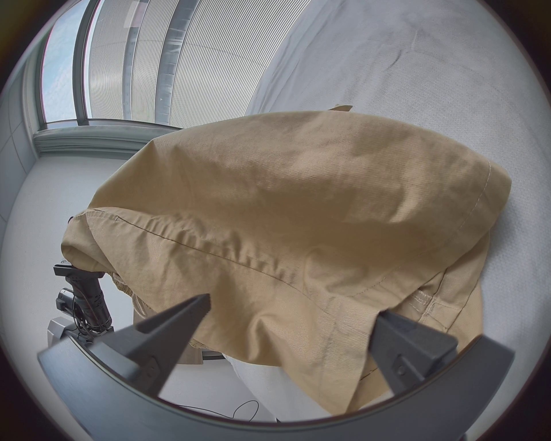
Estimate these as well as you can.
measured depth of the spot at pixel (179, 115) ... 94.0 cm
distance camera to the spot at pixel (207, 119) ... 102.4 cm
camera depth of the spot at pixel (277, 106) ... 33.7 cm
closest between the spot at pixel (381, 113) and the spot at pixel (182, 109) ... the spot at pixel (381, 113)
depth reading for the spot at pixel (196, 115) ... 97.3 cm
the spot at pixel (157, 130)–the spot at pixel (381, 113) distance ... 142.7 cm
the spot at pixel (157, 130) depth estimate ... 87.0 cm
